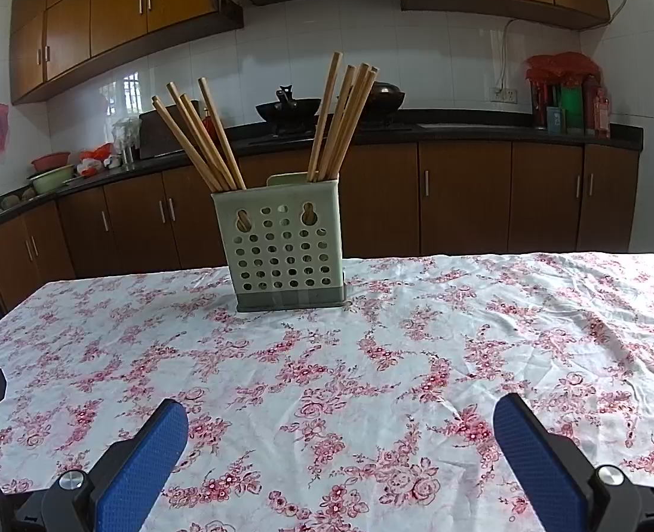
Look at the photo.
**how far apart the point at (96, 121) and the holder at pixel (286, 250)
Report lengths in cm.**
245.1 cm.

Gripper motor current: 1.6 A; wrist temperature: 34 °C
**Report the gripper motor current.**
1.6 A

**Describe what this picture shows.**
A pale, perforated holder with wooden chopsticks stands on a table with a pink-and-white floral cloth, between two blue gripper pads, with brown kitchen cabinets and a dark countertop behind.

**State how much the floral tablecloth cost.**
I can't tell the tablecloth's price from a photo.

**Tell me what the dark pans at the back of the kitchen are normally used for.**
Cooking food

